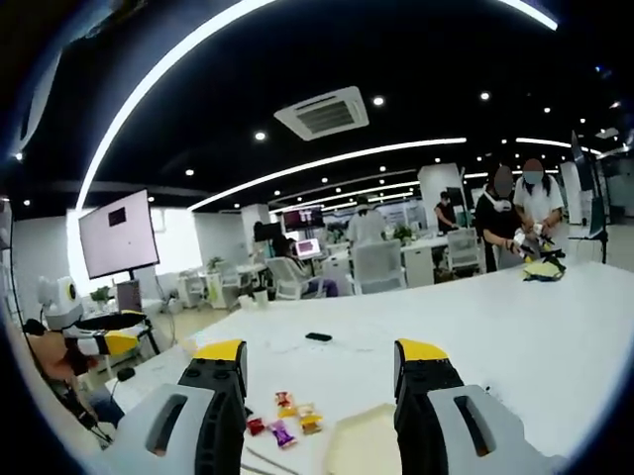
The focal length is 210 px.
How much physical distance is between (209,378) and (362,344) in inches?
27.23

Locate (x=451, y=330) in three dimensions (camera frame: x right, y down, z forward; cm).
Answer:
(44.9, 29.3, 58.1)

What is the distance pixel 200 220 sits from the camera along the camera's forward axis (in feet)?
16.86

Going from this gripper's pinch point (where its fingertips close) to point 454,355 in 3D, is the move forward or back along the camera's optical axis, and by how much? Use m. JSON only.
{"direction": "forward", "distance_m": 0.317}

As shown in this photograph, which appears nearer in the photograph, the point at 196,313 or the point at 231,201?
the point at 196,313

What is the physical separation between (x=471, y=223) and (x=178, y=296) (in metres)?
6.50

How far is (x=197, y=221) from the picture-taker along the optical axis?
16.614 feet

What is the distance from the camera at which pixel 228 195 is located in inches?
193.85

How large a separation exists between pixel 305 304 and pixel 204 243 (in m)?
4.97

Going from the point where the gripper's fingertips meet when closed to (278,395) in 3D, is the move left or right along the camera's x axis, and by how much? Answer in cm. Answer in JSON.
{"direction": "left", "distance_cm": 11.4}

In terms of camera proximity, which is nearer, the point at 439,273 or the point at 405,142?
the point at 439,273

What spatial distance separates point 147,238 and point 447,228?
4417 millimetres

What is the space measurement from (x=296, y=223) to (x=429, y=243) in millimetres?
2038

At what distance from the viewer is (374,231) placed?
8.364 feet

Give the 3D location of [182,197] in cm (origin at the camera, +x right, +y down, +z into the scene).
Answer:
(-355.6, -124.0, 443.7)

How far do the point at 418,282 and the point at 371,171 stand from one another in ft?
10.51

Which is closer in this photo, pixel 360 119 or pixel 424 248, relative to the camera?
pixel 360 119

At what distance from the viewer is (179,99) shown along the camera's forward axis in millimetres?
1494

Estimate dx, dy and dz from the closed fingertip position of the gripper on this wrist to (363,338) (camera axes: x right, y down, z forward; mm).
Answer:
(140, 284, 570)

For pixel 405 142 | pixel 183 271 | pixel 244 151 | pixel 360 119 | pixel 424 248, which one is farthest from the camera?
pixel 183 271

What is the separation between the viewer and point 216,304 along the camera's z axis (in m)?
3.81

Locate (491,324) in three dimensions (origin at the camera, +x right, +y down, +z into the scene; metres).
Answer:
(0.588, 0.271, 0.505)

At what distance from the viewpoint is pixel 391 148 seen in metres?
3.74

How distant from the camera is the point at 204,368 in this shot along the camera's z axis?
0.07 metres

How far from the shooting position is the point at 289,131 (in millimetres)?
2928

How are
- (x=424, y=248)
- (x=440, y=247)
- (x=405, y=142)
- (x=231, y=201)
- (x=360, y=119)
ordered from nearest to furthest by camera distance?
(x=360, y=119) < (x=424, y=248) < (x=440, y=247) < (x=405, y=142) < (x=231, y=201)

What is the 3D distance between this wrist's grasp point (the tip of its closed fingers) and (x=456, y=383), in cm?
8.3
